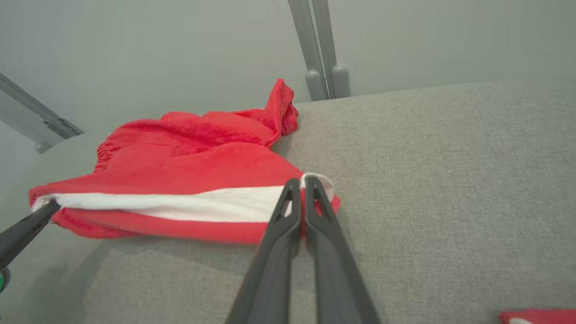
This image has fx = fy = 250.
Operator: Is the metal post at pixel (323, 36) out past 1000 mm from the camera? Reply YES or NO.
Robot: NO
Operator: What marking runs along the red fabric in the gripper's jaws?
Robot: A white stripe runs along the red fabric.
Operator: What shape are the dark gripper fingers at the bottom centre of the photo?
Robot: They are long and narrow, tapering toward their tips.
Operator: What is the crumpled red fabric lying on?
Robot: The red fabric is lying on a grey surface.
